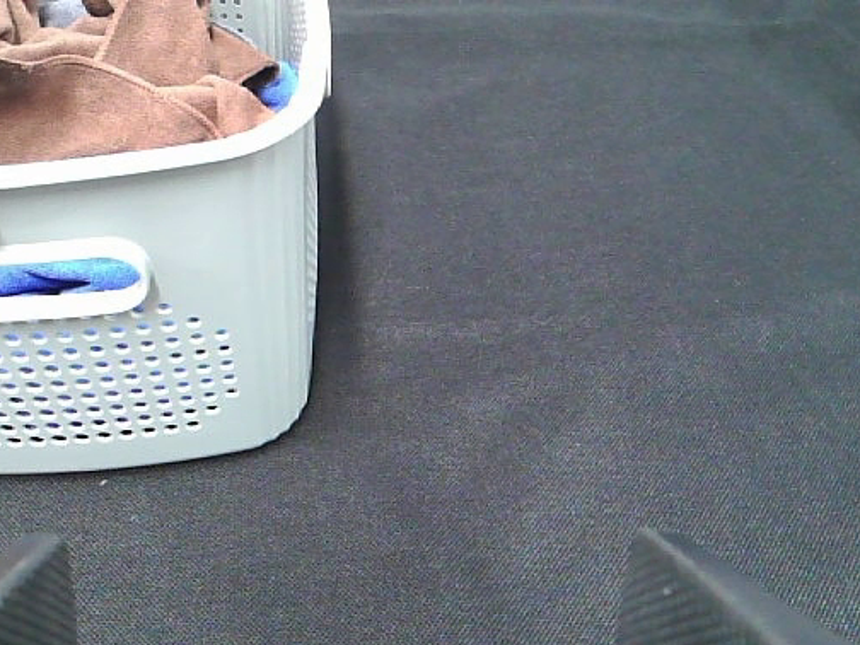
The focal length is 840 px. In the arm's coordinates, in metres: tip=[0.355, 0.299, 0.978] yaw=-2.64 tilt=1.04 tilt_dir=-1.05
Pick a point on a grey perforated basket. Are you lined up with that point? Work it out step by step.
Grey perforated basket: pixel (198, 342)
Where the gripper would land if lowered straight down: below the image
Offset right in the image ≈ -0.064 m
Offset up in the image ≈ 0.181 m
Image right, in the arm's axes = (cos(yaw), sin(yaw)) = (cos(-2.64), sin(-2.64)) = (-0.877, -0.481)
Image up, in the arm's axes = (-sin(yaw), cos(yaw)) = (0.481, -0.877)
Move = offset right × image right + offset up × image up = -0.064 × (-0.877, -0.481) + 0.181 × (0.481, -0.877) = (0.143, -0.128) m
New position = tip + move = (0.355, 0.299) + (0.143, -0.128) = (0.498, 0.171) m
Length of the move = √(0.143² + (-0.128)²) = 0.192 m
Lined up (within 0.02 m)? 0.192 ≥ 0.02, so no
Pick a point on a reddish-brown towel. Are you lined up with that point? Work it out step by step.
Reddish-brown towel: pixel (79, 77)
Where the gripper would land if lowered straight down: below the image
Offset right in the image ≈ -0.143 m
Offset up in the image ≈ 0.355 m
Image right, in the arm's axes = (cos(yaw), sin(yaw)) = (cos(-2.64), sin(-2.64)) = (-0.877, -0.481)
Image up, in the arm's axes = (-sin(yaw), cos(yaw)) = (0.481, -0.877)
Move = offset right × image right + offset up × image up = -0.143 × (-0.877, -0.481) + 0.355 × (0.481, -0.877) = (0.296, -0.243) m
New position = tip + move = (0.355, 0.299) + (0.296, -0.243) = (0.651, 0.056) m
Length of the move = √(0.296² + (-0.243)²) = 0.383 m
Lined up (within 0.02 m)? 0.383 ≥ 0.02, so no
